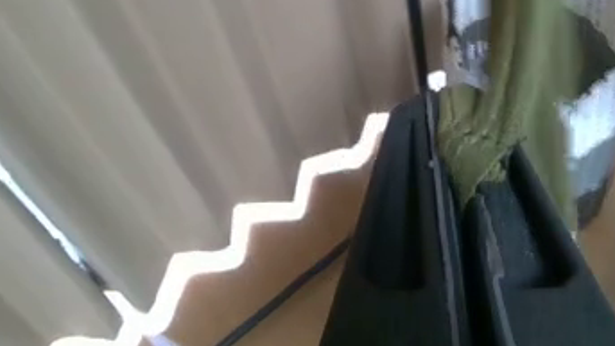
- Given point (17, 237) and point (121, 336), return the one farther from the camera.
- point (121, 336)
- Which one is closer up, point (375, 86) or point (264, 74)?
- point (264, 74)
- How far does the camera sit from point (606, 99)? No need to be exact.
- 768mm
- is point (253, 216) closer than 580mm to the camera
Yes or no?
- no
- Report the depth value at point (235, 192). No need to be exact.
- 1216mm
- What is the Euclidean distance between point (253, 216) and point (17, 237)? No need to be exact.
- 448mm
